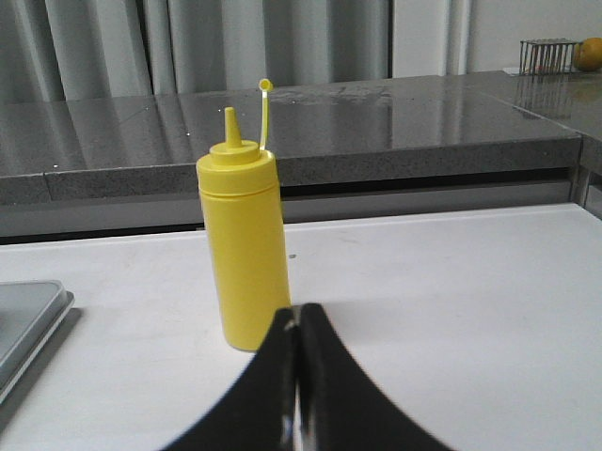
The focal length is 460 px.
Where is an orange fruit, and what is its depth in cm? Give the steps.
Location: (588, 52)
Opposite edges: (587, 38), (587, 70)
Size in pixels = 70 − 38 = 32 px
Real size ≈ 6.5 cm
Distance from the camera = focal length × real size / size in pixels = 460 × 6.5 / 32 = 93.4 cm
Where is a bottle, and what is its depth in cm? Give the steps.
Location: (239, 187)
Opposite edges: (207, 234), (282, 222)
Size in pixels = √((282 − 207)² + (234 − 222)²) = 76 px
Real size ≈ 5.9 cm
Distance from the camera = focal length × real size / size in pixels = 460 × 5.9 / 76 = 35.7 cm
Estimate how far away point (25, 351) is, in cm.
38.4
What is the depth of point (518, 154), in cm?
58.0
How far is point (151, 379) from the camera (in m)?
0.37
